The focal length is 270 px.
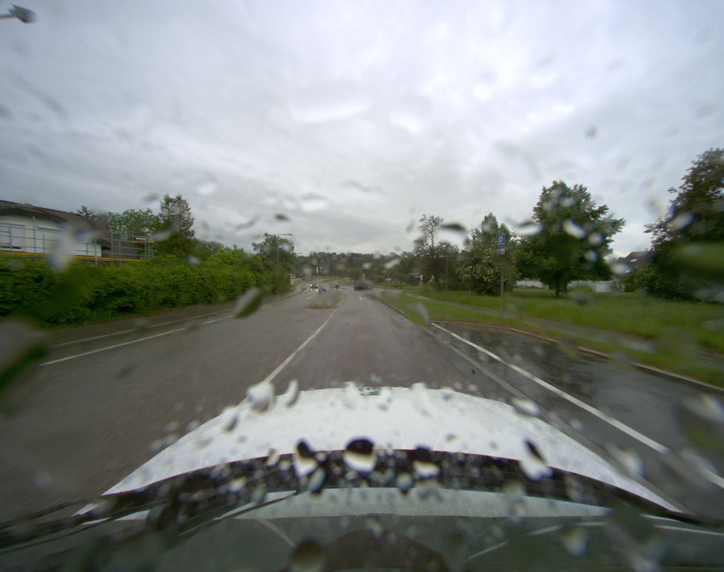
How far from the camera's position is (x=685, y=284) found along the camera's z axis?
65.7 ft

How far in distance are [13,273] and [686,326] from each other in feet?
62.9

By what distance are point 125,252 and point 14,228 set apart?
25.5 ft

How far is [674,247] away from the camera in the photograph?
16936 mm

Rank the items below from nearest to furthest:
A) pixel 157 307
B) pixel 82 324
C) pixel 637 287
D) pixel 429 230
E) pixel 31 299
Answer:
pixel 31 299 → pixel 82 324 → pixel 157 307 → pixel 637 287 → pixel 429 230

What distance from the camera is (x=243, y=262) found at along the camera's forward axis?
28.9m

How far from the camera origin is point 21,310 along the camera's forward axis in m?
8.21

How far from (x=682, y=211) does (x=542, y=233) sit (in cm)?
805

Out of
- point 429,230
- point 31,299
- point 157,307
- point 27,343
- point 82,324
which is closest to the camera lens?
point 27,343

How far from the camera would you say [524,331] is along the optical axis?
26.7 feet

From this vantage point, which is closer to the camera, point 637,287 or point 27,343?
point 27,343

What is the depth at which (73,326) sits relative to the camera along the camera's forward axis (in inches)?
378

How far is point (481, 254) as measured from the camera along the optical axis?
2105cm

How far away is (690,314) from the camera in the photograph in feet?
32.1

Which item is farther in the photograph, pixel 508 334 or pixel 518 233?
pixel 518 233

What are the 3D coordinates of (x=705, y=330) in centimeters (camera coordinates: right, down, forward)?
(897, 121, 718)

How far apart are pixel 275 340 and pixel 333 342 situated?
5.85ft

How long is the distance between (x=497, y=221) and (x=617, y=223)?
46.1 ft

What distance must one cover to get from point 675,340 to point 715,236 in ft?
44.5

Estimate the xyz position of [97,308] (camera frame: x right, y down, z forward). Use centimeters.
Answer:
(-1103, 97, 1108)

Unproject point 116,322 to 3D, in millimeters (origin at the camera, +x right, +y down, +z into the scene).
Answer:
(-10186, 1525, 10998)

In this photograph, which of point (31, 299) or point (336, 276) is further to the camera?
point (336, 276)

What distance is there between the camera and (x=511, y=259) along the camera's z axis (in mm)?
20572
